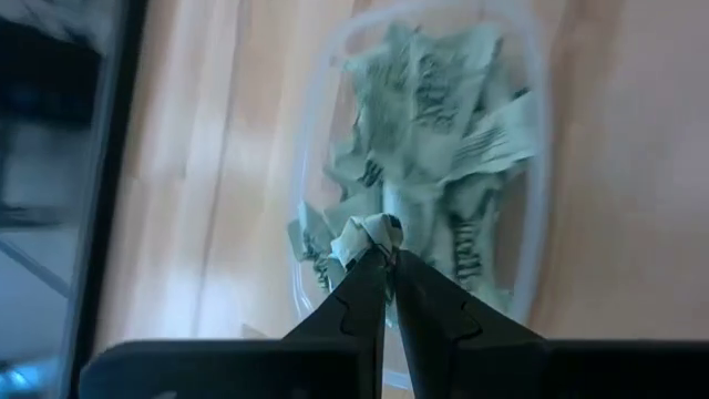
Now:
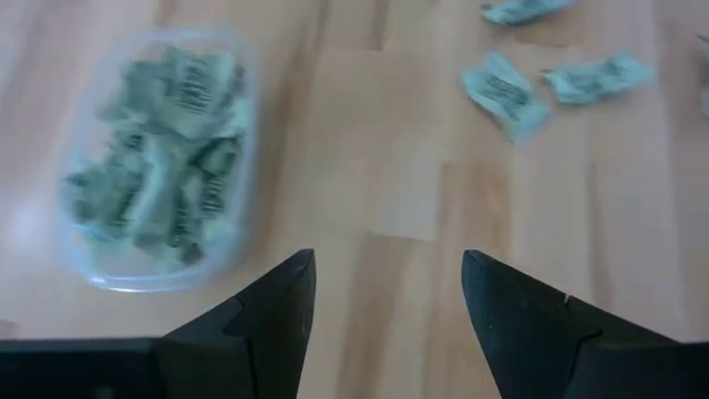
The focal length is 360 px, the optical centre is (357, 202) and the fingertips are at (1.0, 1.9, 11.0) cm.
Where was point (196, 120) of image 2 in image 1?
[443, 143]
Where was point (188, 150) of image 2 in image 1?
[434, 190]
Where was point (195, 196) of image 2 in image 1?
[448, 258]
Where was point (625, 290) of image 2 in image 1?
out of view
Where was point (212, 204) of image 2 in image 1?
[468, 266]
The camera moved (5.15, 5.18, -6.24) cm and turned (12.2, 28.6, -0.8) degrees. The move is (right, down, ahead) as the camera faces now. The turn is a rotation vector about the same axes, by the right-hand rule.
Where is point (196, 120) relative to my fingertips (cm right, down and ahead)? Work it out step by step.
Same point in image 1: (443, 143)
Lens distortion: small
Without the rotation = (443, 143) rotated by (-12.2, -28.6, 0.8) degrees = (259, 222)
Parallax in y = 222 − 120 = 102 px
Pixels from centre = 222 − 202 = 20 px
Depth = (focal length × move down − pixels from centre × move ahead) / parallax = (360 × 5.18 − 20 × (-6.24)) / 102 = (1864.8 − (-124.8)) / 102 = 1989.6 / 102 = 19.5 cm
Right of the camera = (x − centre x) × depth / focal length = (196 − 357) × 19.5 / 360 = -8.7 cm
Down from the camera = (y − centre y) × depth / focal length = (120 − 202) × 19.5 / 360 = -4.4 cm
Offset = (right, down, depth) − fingertips = (-8.7, -4.4, 19.5) − (1.0, 1.9, 11.0) = (-9.7, -6.3, 8.5) cm
If I closed now, would that point be between the fingertips? no
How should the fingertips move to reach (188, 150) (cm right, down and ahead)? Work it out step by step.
Same point in image 1: (434, 190)
Lens distortion: small
Without the rotation = (434, 190) rotated by (-12.2, -28.6, 0.8) degrees = (249, 269)
Parallax in y = 269 − 150 = 119 px
Pixels from centre = 269 − 202 = 67 px
Depth = (focal length × move down − pixels from centre × move ahead) / parallax = (360 × 5.18 − 67 × (-6.24)) / 119 = (1864.8 − (-418.08)) / 119 = 2282.88 / 119 = 19.2 cm
Right of the camera = (x − centre x) × depth / focal length = (188 − 357) × 19.2 / 360 = -9.0 cm
Down from the camera = (y − centre y) × depth / focal length = (150 − 202) × 19.2 / 360 = -2.8 cm
Offset = (right, down, depth) − fingertips = (-9.0, -2.8, 19.2) − (1.0, 1.9, 11.0) = (-10.0, -4.7, 8.2) cm
If I closed now, would that point be between the fingertips? no
